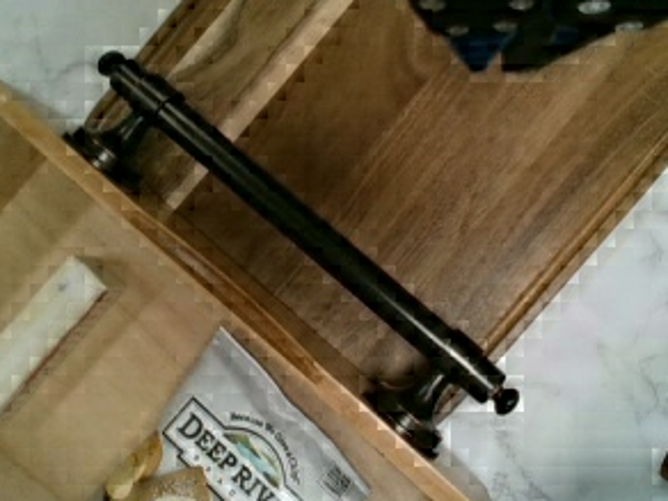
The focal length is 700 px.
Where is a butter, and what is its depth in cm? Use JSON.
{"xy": [24, 342], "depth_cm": 42.4}
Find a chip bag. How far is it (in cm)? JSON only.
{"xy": [255, 454], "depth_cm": 41.0}
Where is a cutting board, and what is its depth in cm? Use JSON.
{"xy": [506, 168], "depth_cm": 44.4}
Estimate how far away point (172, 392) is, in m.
0.45
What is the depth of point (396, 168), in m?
0.45
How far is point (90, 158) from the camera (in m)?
0.38
